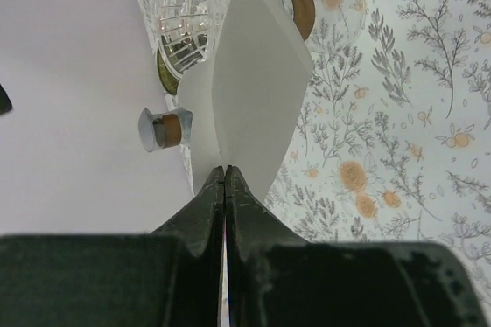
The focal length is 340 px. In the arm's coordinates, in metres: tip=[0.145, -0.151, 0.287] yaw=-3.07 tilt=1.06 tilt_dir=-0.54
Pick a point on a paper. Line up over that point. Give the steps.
Paper: at (245, 119)
Where the gripper would land: (488, 94)
Error right in the picture ≈ -0.010 m
Error up in the picture ≈ 0.021 m, after correcting for the viewing angle (in raw pixels, the point is below the landing spot)
Picture right, in the arm's axes = (cos(yaw), sin(yaw)) = (cos(-3.07), sin(-3.07)) = (-0.997, -0.072)
Picture up, in the arm's axes = (-sin(yaw), cos(yaw)) = (0.072, -0.997)
Move = error right × picture right + error up × picture up = -0.010 × (-0.997, -0.072) + 0.021 × (0.072, -0.997) = (0.011, -0.020) m
New position = tip + move = (0.145, -0.151) + (0.011, -0.020) = (0.156, -0.171) m
Distance to move = √(0.011² + (-0.020)²) = 0.023 m
Lined up to begin with (within 0.02 m)? 0.023 ≥ 0.02, so no
